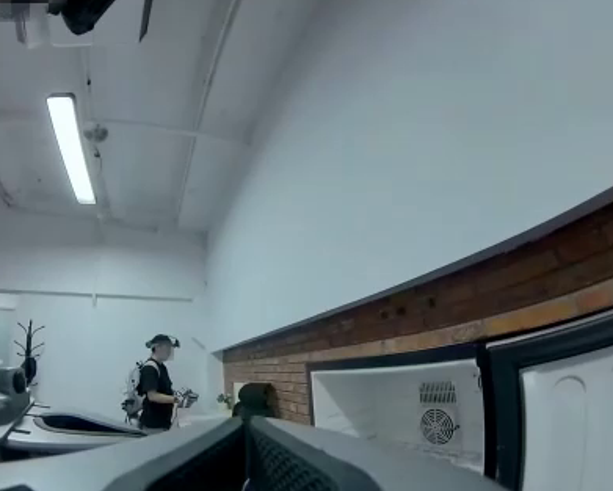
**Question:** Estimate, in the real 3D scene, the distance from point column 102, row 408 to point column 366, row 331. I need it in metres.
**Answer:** 2.699 metres

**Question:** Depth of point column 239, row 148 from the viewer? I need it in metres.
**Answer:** 2.038 metres

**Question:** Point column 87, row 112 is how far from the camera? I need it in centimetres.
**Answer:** 132.4 centimetres

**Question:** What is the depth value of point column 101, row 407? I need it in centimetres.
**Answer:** 145.0 centimetres

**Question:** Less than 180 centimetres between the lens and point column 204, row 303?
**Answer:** no

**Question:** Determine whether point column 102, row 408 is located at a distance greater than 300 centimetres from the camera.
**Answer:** no

